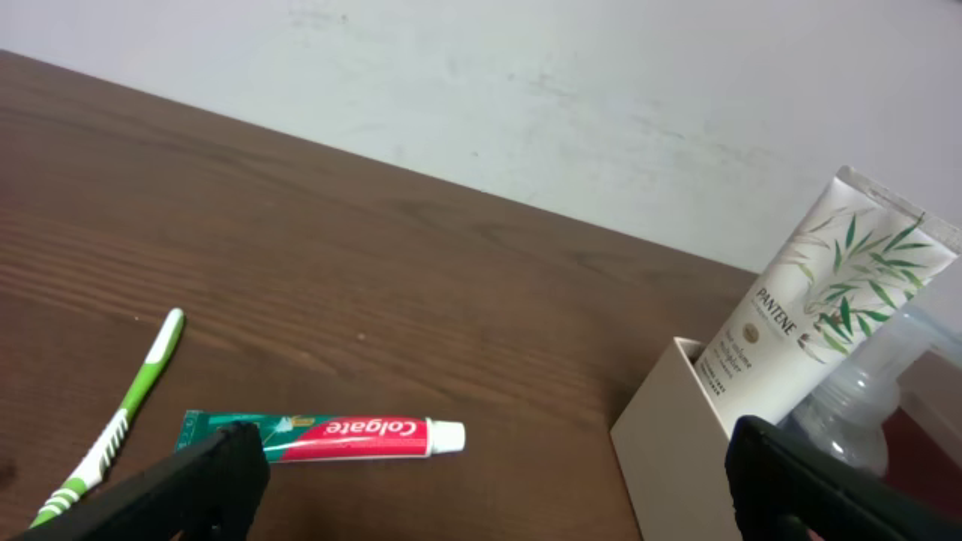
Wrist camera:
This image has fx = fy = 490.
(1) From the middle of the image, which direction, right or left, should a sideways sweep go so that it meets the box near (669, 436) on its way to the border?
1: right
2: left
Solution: 1: right
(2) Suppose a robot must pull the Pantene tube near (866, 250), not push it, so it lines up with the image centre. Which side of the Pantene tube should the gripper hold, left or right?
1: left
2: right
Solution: 1: left
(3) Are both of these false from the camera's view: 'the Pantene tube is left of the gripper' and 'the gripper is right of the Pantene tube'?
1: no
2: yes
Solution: 2: yes
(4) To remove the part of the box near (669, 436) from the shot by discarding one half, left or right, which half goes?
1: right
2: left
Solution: 1: right
